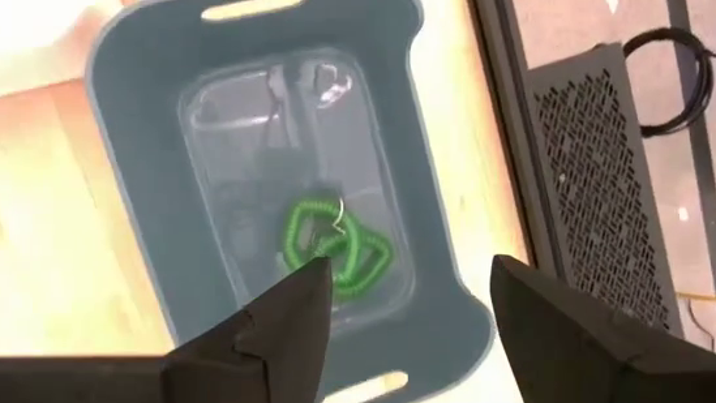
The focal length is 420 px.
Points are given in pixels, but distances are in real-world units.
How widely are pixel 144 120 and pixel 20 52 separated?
0.290 ft

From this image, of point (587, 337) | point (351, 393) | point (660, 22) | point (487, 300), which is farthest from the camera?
point (660, 22)

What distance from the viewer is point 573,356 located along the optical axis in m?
0.07

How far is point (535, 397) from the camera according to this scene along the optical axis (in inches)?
3.25

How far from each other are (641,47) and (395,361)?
1.24m

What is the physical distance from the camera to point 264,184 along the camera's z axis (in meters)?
0.25

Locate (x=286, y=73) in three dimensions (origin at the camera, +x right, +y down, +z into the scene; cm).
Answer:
(-4.2, -7.6, 24.9)

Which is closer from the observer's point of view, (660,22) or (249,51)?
(249,51)

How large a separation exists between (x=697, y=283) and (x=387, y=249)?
1408 mm

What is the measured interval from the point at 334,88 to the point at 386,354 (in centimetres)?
15.8

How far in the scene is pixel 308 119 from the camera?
0.25 meters

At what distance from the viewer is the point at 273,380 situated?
6.1 centimetres

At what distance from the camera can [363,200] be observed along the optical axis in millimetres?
264

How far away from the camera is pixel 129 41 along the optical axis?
17.1 centimetres

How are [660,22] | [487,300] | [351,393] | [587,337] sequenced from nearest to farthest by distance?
[587,337] < [351,393] < [487,300] < [660,22]

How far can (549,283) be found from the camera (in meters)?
0.09

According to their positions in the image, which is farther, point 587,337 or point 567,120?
point 567,120

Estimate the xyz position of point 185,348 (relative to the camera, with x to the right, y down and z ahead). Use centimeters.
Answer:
(-2.5, 2.2, 6.2)

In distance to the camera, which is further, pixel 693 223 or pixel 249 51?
pixel 693 223

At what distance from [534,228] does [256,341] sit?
0.25 metres

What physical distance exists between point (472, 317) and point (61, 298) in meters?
0.23

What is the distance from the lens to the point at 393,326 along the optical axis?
0.829 feet

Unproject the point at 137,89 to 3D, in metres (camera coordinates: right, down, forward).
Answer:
(-0.102, -0.052, 0.196)
